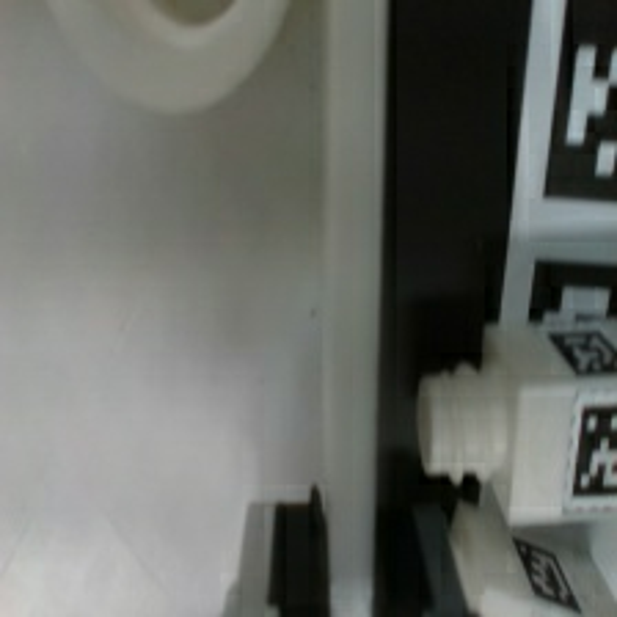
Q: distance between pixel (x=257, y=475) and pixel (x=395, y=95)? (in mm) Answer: 86 millimeters
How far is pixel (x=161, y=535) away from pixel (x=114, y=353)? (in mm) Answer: 39 millimeters
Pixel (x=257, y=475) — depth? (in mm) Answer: 146 millimeters
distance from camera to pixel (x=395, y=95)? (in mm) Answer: 149 millimeters
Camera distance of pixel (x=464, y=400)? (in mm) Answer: 153 millimeters
